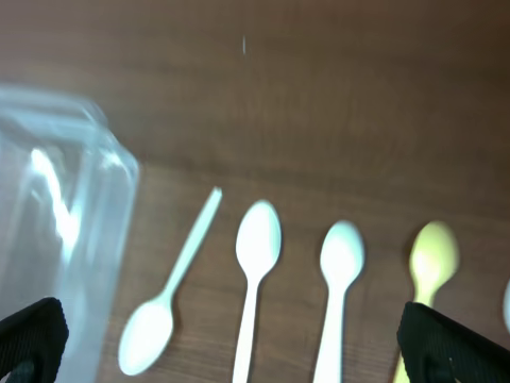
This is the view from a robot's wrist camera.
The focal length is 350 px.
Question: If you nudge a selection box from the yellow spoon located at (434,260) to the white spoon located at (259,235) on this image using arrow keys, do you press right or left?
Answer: Left

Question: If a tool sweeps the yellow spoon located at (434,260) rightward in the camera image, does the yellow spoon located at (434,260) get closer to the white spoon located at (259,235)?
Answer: No

